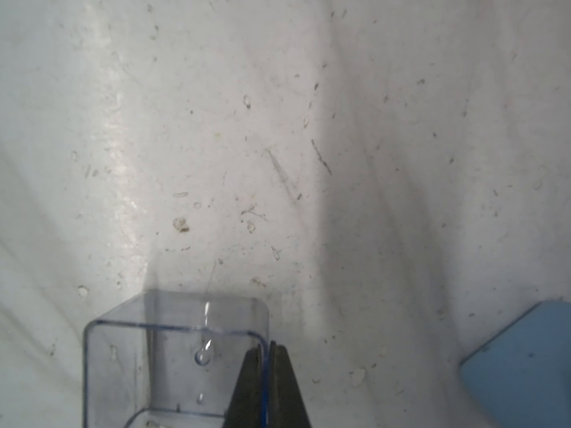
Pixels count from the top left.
Prompt: Tell me the distance from the camera to the surface at x=86, y=330. Measure in m. A rough figure will do.
Response: About 0.09 m.

Prompt: Please tell me the depth of the surface at x=225, y=165 as seen from the camera. Measure in m. A rough figure will do.
Response: About 0.09 m.

Prompt: At what distance from the camera does the surface at x=101, y=189 appear? Measure in m. A rough figure will do.
Response: About 0.08 m.

Prompt: Tell me the distance from the camera to the surface at x=190, y=74. Measure in m. A rough figure will do.
Response: About 0.08 m.

Prompt: depth from camera for the surface at x=456, y=32
Measure in m. A rough figure will do.
Response: About 0.09 m.

Prompt: So how far away from us is the surface at x=292, y=169 in this picture? Measure in m. A rough figure will do.
Response: About 0.09 m.

Prompt: What's the range from the camera to the surface at x=224, y=252? Measure in m. A rough figure will do.
Response: About 0.10 m.

